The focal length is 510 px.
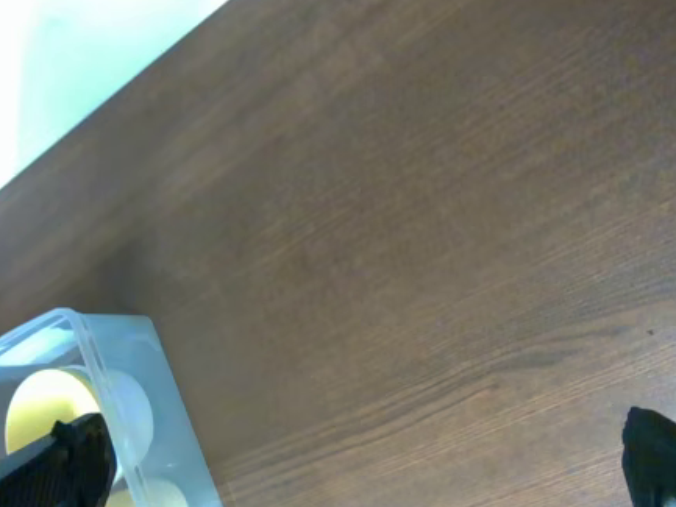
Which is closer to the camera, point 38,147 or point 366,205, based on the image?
point 366,205

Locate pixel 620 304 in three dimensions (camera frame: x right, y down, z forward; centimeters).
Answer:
(19.7, 3.6, 34.4)

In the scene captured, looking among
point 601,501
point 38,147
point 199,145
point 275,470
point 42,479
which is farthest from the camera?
point 38,147

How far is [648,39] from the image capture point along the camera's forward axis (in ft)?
1.140

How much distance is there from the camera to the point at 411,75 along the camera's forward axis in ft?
1.353

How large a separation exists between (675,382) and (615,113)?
0.191 metres

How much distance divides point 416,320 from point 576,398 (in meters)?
0.128

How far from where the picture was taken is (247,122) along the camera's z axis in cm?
47.0

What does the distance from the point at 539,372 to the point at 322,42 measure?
0.326 meters

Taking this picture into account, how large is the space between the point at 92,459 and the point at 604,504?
36.4 cm

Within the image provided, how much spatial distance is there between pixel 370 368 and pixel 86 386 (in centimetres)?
23.8

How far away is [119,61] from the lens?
0.502 metres

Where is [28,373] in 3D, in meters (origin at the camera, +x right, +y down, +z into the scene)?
(-0.298, 0.116, 0.496)

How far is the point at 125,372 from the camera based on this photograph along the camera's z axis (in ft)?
1.440

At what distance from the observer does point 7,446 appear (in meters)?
0.467

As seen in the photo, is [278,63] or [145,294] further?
[145,294]

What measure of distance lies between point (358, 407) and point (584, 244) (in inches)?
8.48

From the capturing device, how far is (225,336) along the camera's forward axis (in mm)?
465

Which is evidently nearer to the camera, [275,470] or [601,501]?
[601,501]

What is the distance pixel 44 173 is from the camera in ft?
1.862

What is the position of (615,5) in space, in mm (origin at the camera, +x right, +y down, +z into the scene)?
(201, -180, 357)

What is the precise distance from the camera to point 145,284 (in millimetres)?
504

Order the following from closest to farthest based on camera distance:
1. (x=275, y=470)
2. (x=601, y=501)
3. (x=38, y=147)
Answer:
(x=601, y=501)
(x=275, y=470)
(x=38, y=147)
